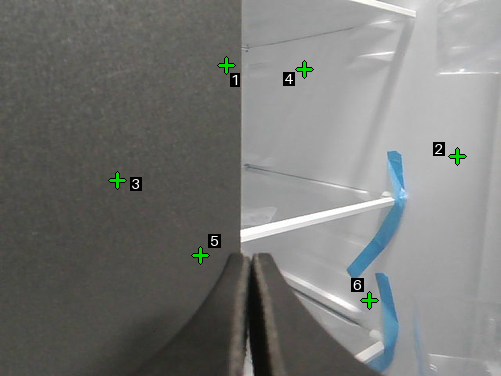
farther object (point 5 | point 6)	Point 6
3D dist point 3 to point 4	51.2 cm
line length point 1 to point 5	10.7 cm
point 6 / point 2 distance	23.6 cm
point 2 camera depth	45.3 cm
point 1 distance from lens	20.4 cm
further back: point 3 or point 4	Point 4
